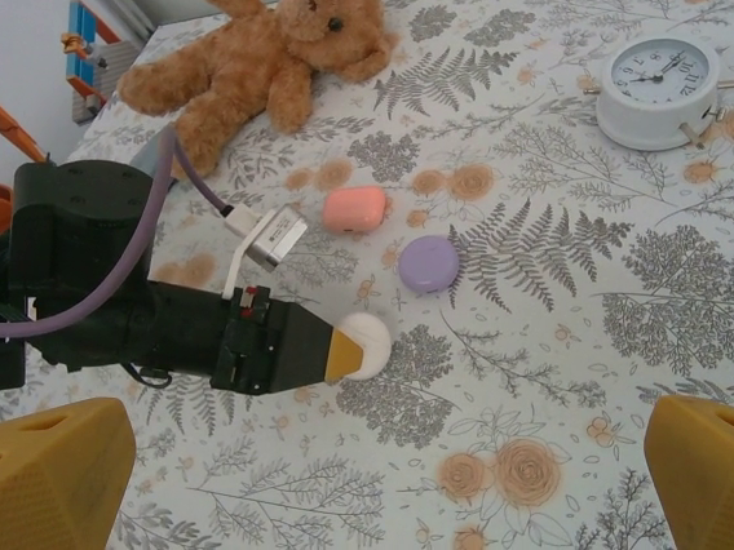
the pink case at pixel <354, 207> distance from lens = 46.0 centimetres
the pink case at pixel <354, 207> width, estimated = 5.9 centimetres
